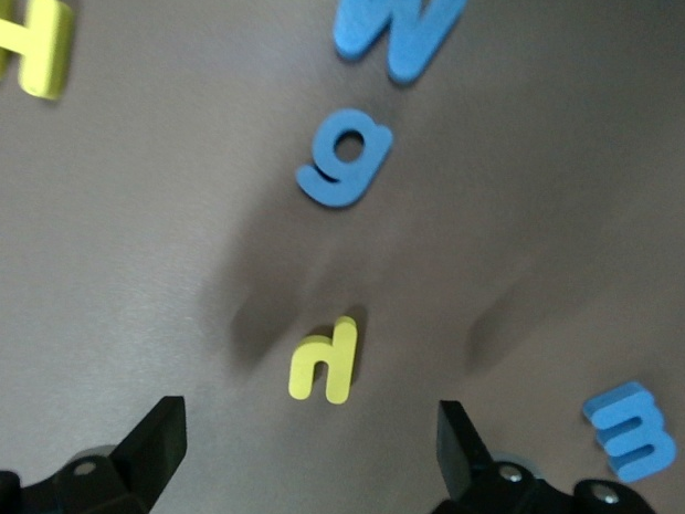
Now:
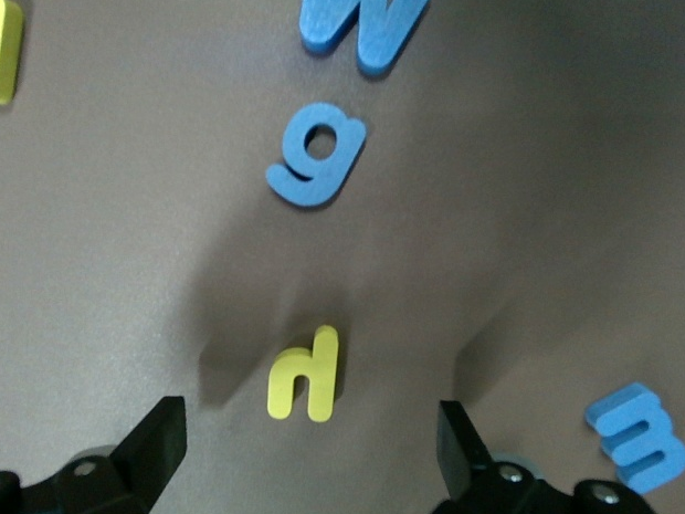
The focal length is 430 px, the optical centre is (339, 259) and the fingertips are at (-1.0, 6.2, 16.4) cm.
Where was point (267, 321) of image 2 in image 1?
[290, 309]
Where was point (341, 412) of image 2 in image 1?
[357, 395]
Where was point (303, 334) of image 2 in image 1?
[324, 322]
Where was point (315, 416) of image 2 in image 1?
[332, 398]
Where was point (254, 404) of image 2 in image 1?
[276, 384]
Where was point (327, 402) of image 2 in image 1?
[344, 386]
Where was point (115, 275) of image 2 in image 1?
[151, 262]
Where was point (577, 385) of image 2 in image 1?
[576, 380]
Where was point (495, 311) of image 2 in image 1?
[501, 304]
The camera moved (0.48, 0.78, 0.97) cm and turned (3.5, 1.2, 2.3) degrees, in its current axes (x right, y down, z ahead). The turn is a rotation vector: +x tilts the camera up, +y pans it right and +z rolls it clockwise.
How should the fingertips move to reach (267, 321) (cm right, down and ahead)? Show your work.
Match in image 1: (290, 309)
Lens distortion: small
Corrected for the turn = (290, 309) rotated by (-3.5, -1.2, -2.3) degrees = (283, 338)
Disparity in y = 338 - 321 = 17 px
Pixels from centre = 338 - 259 = 79 px
Depth = (focal length * move down - pixels from centre * move ahead) / disparity = (430 * 0.78 - 79 * 0.97) / 17 = (335.4 - 76.63) / 17 = 258.77 / 17 = 15.2 cm
Right of the camera = (x - centre x) * depth / focal length = (267 - 339) * 15.2 / 430 = -2.5 cm
Down from the camera = (y - centre y) * depth / focal length = (321 - 259) * 15.2 / 430 = 2.2 cm
Offset = (right, down, depth) - fingertips = (-2.5, 2.2, 15.2) - (-1.0, 6.2, 16.4) = (-1.5, -4.0, -1.2) cm
Between the fingers? no
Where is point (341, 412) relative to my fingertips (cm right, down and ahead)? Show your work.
Match in image 1: (357, 395)
Lens distortion: small
Corrected for the turn = (357, 395) rotated by (-3.5, -1.2, -2.3) degrees = (354, 424)
Disparity in x = 354 - 341 = 13 px
Pixels from centre = 354 - 339 = 15 px
Depth = (focal length * move right - pixels from centre * move ahead) / disparity = (430 * 0.48 - 15 * 0.97) / 13 = (206.4 - 14.55) / 13 = 191.85 / 13 = 14.8 cm
Right of the camera = (x - centre x) * depth / focal length = (341 - 339) * 14.8 / 430 = 0.1 cm
Down from the camera = (y - centre y) * depth / focal length = (412 - 259) * 14.8 / 430 = 5.3 cm
Offset = (right, down, depth) - fingertips = (0.1, 5.3, 14.8) - (-1.0, 6.2, 16.4) = (1.1, -0.9, -1.6) cm
Between the fingers? maybe
